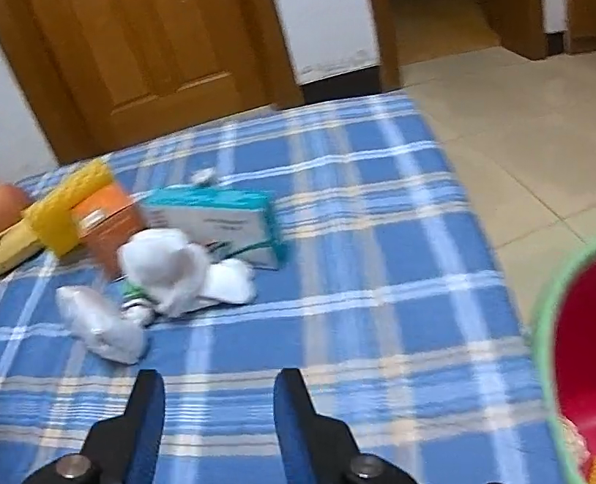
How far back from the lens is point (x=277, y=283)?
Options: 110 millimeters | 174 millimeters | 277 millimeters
277 millimeters
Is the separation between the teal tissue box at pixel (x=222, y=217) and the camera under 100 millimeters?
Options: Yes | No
No
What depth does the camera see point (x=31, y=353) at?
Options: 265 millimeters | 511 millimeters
265 millimeters
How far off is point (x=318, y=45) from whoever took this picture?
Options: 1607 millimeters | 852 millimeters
1607 millimeters
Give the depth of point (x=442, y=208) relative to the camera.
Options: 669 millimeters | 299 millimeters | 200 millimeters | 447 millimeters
299 millimeters
